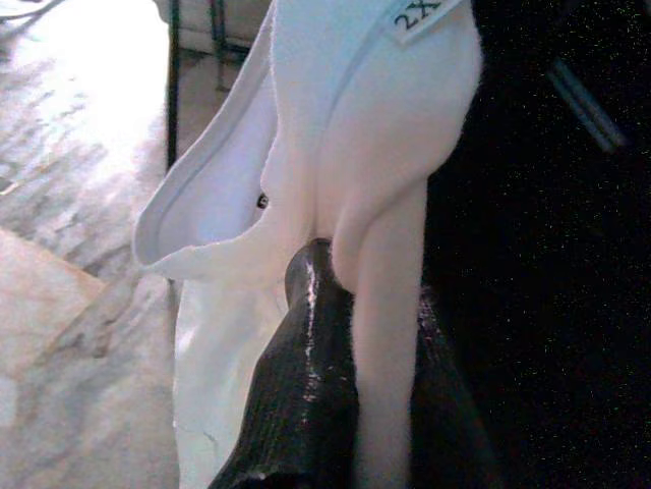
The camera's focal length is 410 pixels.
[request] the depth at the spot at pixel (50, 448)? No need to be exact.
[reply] 60 cm
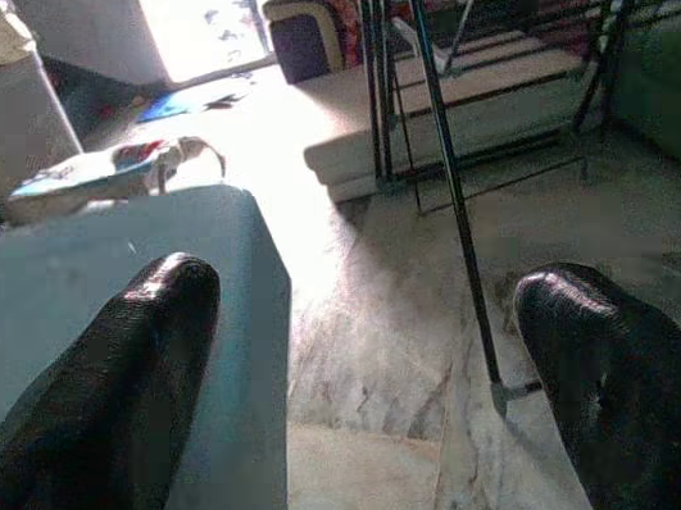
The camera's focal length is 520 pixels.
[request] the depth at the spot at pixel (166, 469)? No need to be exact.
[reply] 7 cm
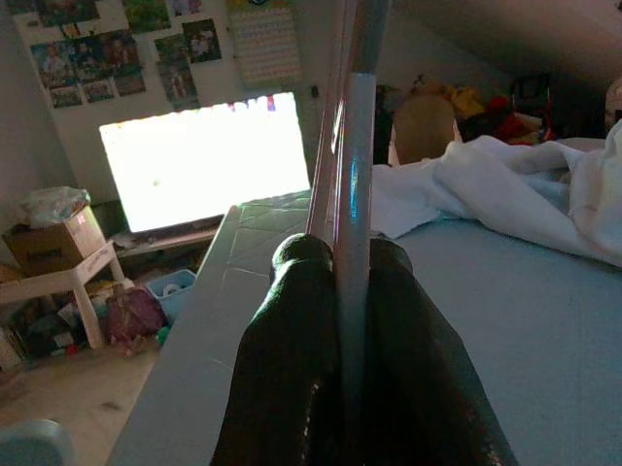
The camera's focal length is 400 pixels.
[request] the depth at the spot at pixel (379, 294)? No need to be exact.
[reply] 7 cm
